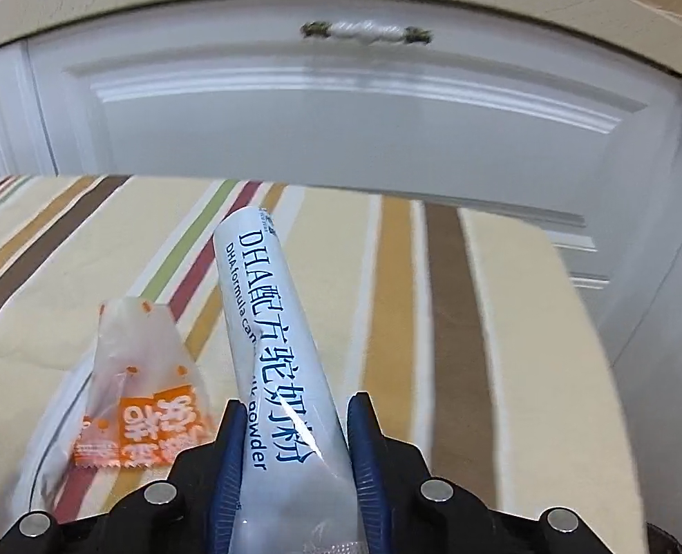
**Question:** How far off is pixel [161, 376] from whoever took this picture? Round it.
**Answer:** About 6 inches

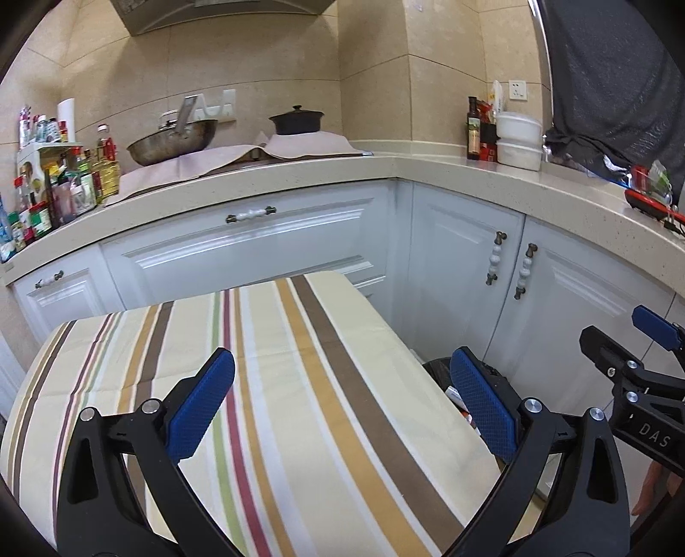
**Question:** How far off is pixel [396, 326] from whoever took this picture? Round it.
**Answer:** About 37 inches

